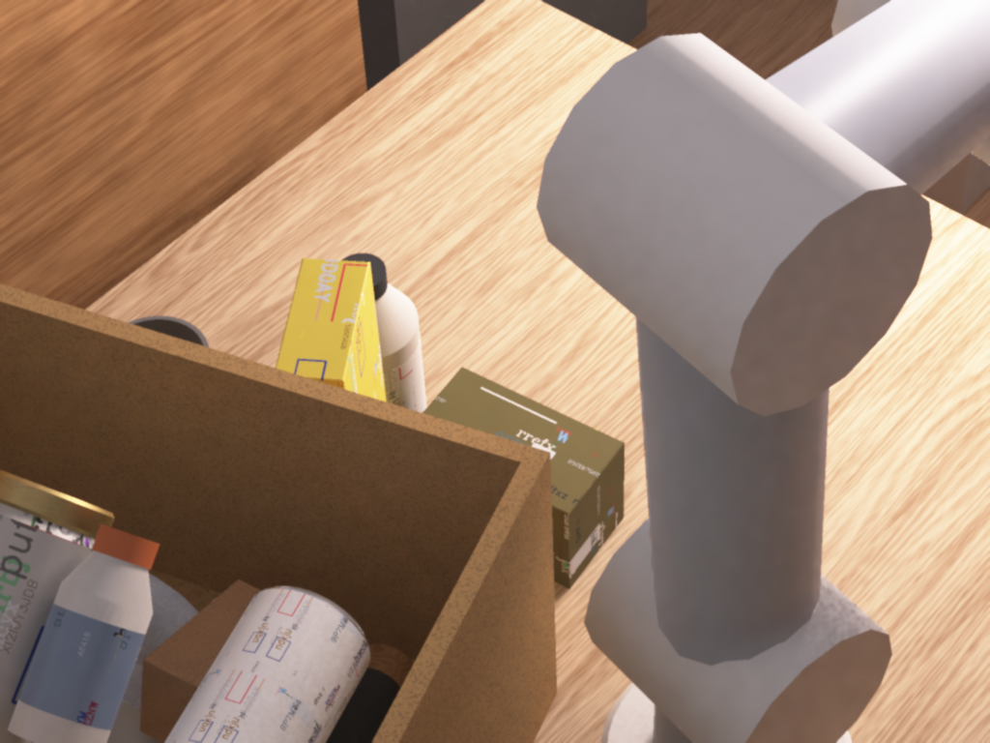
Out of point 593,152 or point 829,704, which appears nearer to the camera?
point 593,152

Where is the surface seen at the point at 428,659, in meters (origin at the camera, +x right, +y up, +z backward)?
(-0.031, -0.133, -0.993)

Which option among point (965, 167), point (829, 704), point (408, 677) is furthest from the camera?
point (965, 167)

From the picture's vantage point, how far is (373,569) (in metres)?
1.198

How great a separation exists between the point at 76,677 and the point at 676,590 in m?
0.284

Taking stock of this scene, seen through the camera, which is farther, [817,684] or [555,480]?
[555,480]

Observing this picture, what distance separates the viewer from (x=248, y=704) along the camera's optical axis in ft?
3.260

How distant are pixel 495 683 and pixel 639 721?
0.396ft

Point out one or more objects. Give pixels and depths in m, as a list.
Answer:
- bottle [89,644]: 1.008 m

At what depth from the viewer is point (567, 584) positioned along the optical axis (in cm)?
128.1

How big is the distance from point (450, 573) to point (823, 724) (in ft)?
0.732

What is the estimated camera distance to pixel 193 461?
1.193 metres

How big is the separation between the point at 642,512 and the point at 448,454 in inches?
10.36

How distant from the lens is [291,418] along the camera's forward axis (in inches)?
44.20

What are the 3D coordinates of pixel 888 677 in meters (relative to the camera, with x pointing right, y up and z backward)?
(0.227, -0.177, -1.235)

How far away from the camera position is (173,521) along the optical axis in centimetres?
125.0

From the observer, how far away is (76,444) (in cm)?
123.1

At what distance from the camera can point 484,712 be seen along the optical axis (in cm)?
109.3
